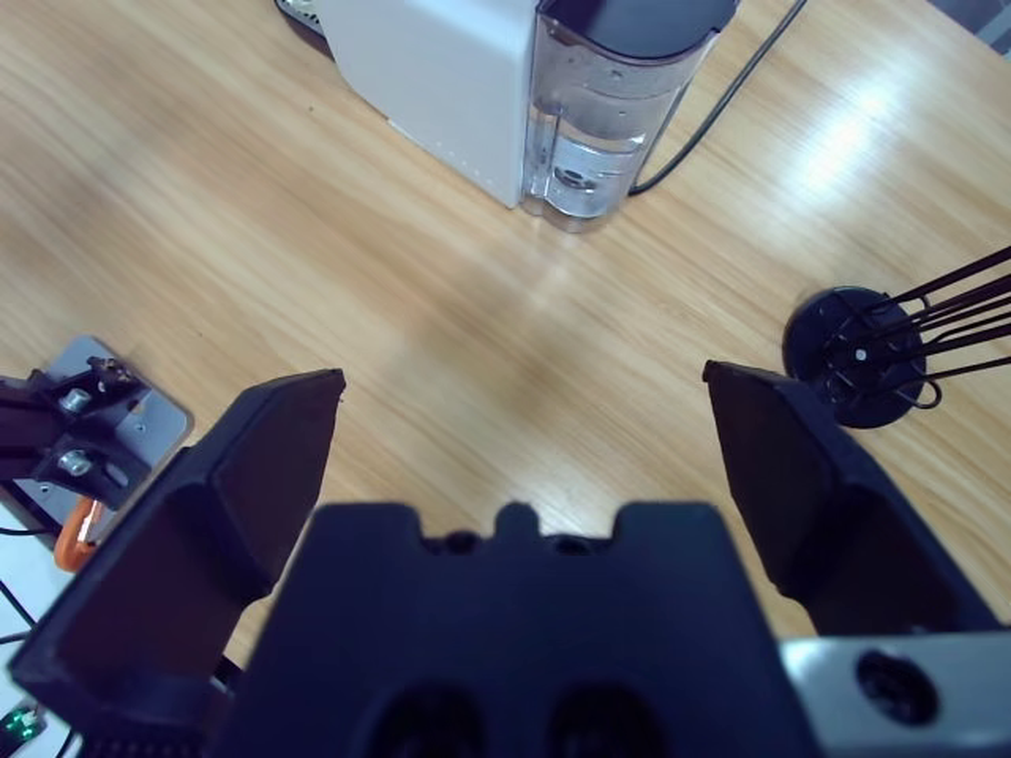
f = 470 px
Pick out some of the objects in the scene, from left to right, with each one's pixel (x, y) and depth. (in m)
white coffee machine: [553, 108]; 0.256 m
black wire rack: [864, 352]; 0.358 m

